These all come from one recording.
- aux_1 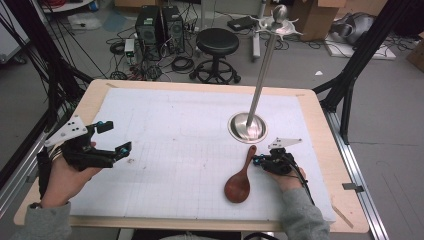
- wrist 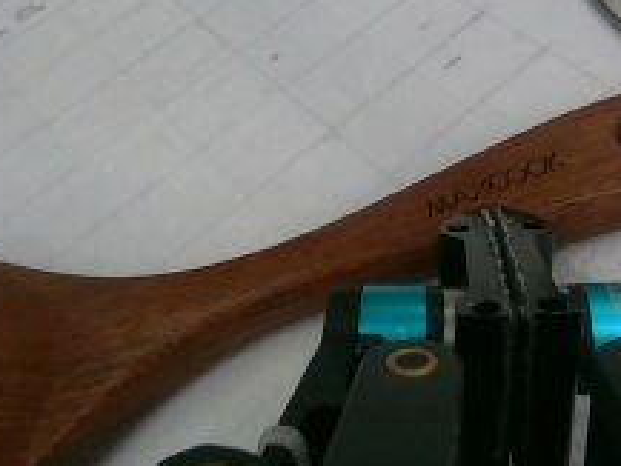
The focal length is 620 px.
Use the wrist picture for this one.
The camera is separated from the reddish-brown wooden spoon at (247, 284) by 113 millimetres.
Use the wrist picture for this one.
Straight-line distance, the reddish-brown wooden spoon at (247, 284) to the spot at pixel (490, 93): 67 millimetres.
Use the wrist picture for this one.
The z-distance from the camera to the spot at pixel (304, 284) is 110 millimetres.
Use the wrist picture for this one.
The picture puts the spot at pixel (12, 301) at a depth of 121 millimetres.
